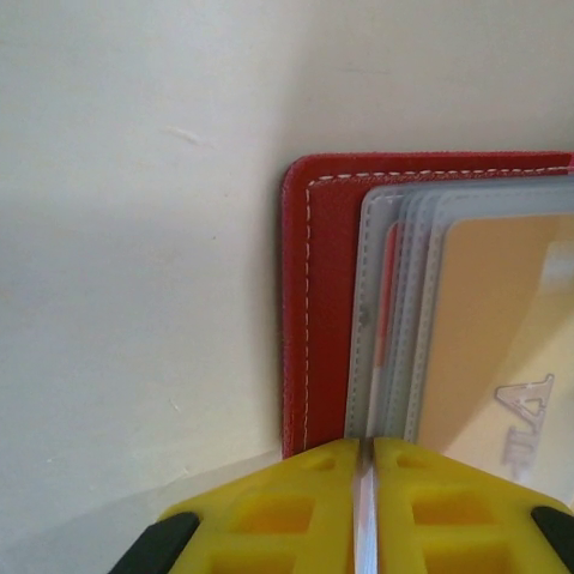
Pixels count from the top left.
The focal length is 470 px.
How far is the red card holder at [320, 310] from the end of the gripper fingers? 37 mm.
